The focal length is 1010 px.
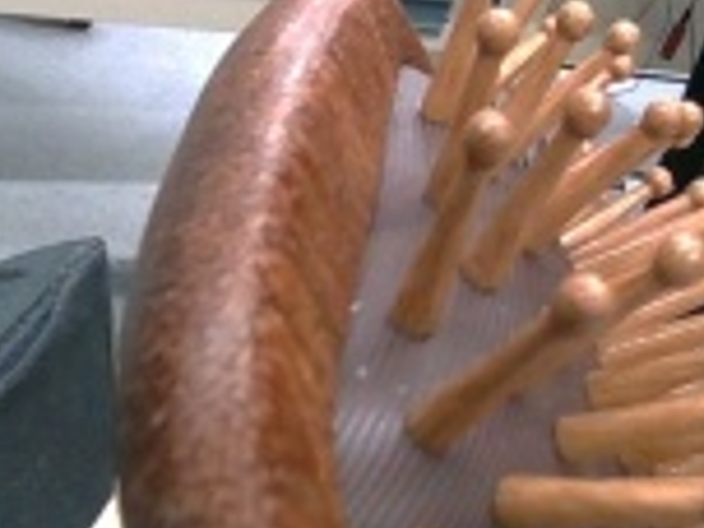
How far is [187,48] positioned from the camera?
6.606 ft

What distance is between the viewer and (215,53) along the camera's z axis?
201.8cm

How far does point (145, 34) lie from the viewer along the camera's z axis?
2024 mm

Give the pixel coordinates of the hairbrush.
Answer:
(354, 442)

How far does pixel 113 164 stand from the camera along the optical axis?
5.235ft
